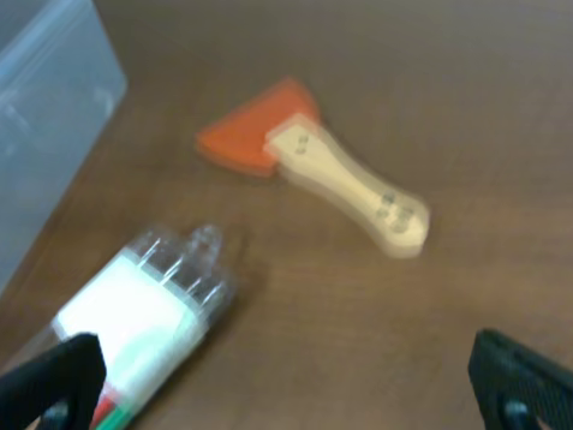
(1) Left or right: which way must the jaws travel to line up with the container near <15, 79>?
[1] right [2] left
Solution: 2
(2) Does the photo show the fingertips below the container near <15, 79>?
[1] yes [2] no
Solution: 1
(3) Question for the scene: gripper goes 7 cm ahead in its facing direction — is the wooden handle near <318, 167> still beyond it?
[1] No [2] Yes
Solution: 2
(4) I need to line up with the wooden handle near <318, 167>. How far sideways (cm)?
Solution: Right 2.0 cm
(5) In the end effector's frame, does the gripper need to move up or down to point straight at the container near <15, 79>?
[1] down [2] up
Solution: 2
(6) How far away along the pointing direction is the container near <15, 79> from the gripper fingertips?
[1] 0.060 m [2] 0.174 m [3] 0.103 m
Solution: 2
